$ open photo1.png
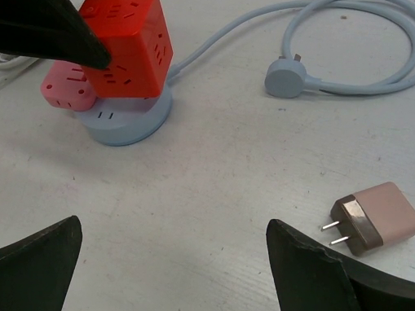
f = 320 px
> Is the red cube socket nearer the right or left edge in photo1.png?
Left
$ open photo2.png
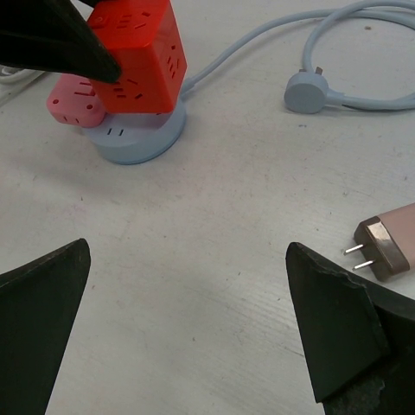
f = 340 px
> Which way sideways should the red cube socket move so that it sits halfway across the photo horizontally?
Right
